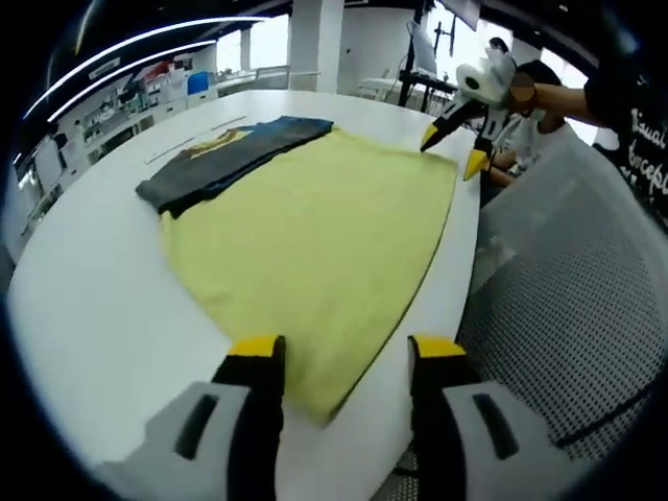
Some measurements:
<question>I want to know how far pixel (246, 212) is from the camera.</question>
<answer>~20.5 centimeters.</answer>
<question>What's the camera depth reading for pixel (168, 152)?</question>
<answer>~33.9 centimeters.</answer>
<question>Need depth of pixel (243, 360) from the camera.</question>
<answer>~8.3 centimeters.</answer>
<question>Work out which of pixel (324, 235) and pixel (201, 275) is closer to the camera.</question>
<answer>Pixel (201, 275).</answer>
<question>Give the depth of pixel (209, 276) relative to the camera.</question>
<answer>~15.1 centimeters.</answer>
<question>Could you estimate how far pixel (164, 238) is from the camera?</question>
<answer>~17.2 centimeters.</answer>
